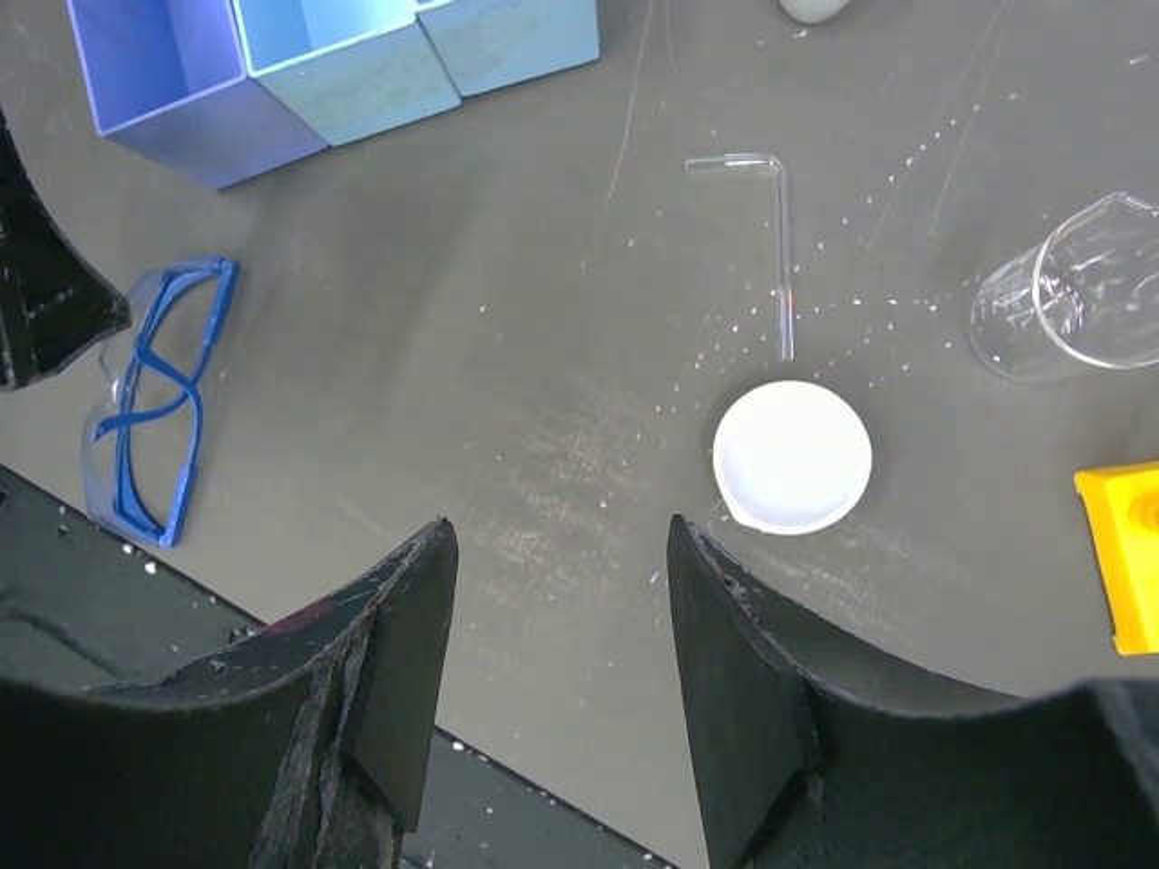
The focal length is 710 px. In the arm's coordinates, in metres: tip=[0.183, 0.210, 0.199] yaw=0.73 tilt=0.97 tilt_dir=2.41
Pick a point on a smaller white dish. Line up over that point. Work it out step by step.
Smaller white dish: at (790, 448)
Where the gripper would land: (628, 518)
Gap right in the image ~ 0.073 m
Gap up in the image ~ 0.032 m
Image right, in the arm's axes = (cos(yaw), sin(yaw)) = (cos(0.73), sin(0.73)) = (0.745, 0.667)
Image up, in the arm's axes = (-sin(yaw), cos(yaw)) = (-0.667, 0.745)
Move = gap right * image right + gap up * image up = 0.073 * (0.745, 0.667) + 0.032 * (-0.667, 0.745) = (0.033, 0.073) m
Goal = tip + move = (0.183, 0.210) + (0.033, 0.073) = (0.216, 0.283) m
Distance to move = sqrt(0.033**2 + 0.073**2) = 0.080 m
Already lined up (within 0.02 m)? 0.080 >= 0.02, so no
